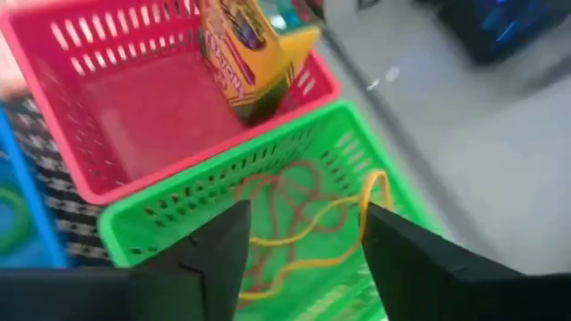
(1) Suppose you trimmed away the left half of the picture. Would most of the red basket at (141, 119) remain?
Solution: no
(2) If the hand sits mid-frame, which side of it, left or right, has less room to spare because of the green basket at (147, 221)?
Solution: left
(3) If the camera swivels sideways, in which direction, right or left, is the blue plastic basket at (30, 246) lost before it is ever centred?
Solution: right
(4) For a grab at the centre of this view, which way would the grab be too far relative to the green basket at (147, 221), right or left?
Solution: right
